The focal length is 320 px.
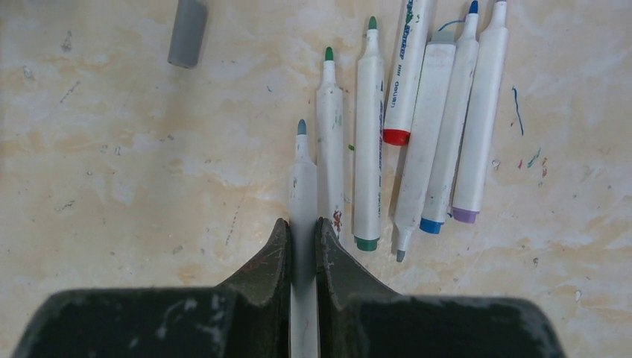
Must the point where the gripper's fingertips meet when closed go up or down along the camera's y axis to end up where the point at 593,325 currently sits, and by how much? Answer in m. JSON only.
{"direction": "down", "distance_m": 0.057}

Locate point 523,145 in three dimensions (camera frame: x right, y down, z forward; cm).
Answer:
(10.5, -1.8, 16.2)

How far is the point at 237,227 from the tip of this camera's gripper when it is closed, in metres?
0.041

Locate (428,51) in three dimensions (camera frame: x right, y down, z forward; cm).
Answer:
(5.2, -6.0, 14.9)

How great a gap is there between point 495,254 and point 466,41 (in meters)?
0.108

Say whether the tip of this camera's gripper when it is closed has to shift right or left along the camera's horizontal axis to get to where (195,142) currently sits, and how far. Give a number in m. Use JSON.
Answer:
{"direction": "left", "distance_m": 0.057}

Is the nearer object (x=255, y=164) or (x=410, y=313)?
(x=410, y=313)

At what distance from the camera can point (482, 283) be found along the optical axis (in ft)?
0.554

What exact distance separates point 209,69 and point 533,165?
0.171m

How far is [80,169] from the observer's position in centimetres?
16.4

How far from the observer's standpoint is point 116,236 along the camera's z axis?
0.167 metres

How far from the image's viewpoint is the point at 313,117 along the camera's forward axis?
0.161m

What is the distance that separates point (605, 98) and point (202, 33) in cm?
20.3

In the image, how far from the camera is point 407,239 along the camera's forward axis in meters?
0.157

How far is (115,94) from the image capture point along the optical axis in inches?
6.29

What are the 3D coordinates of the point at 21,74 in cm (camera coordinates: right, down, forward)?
(-14.7, -5.3, 15.9)

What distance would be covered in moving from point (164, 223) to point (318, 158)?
3.42 inches

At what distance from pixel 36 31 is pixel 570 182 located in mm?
279

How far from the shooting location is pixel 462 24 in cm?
15.6

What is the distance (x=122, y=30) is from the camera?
0.157 metres

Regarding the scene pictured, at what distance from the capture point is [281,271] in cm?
8.6

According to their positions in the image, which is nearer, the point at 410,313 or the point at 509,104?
the point at 410,313

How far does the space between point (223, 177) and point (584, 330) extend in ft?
0.684

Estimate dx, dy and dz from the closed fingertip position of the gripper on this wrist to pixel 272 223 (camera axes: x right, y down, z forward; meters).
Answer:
(-0.019, 0.001, 0.017)
